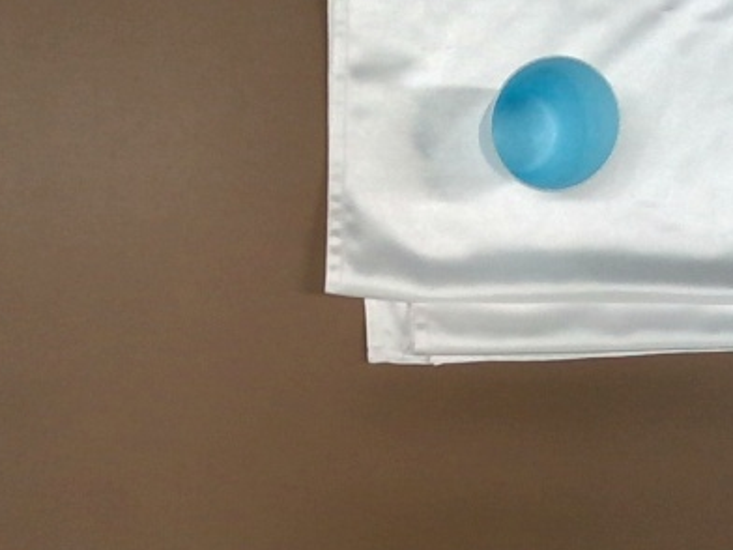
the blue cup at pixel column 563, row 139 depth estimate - 43.7 centimeters
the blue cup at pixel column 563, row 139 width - 7.5 centimeters
